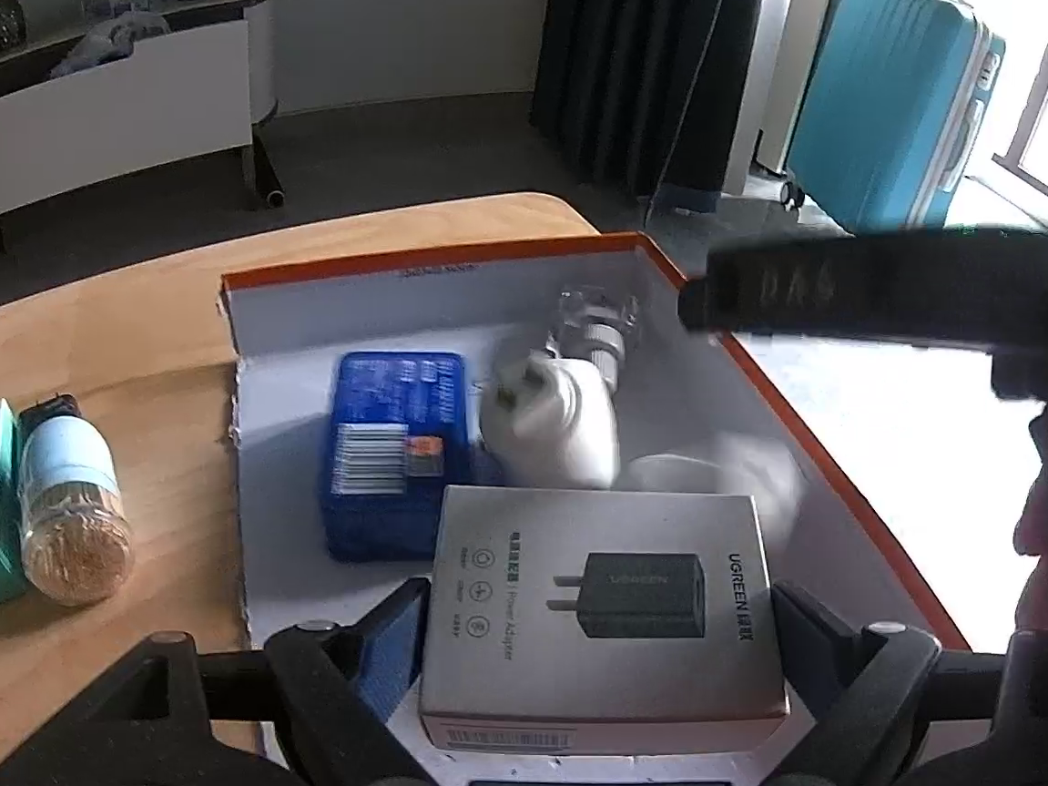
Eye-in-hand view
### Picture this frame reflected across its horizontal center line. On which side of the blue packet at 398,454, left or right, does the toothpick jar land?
left

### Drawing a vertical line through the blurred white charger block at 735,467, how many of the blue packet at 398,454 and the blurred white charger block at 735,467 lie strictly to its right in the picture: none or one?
none

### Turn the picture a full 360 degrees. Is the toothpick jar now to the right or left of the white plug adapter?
left

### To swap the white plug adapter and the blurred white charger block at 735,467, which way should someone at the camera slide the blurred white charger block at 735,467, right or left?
left

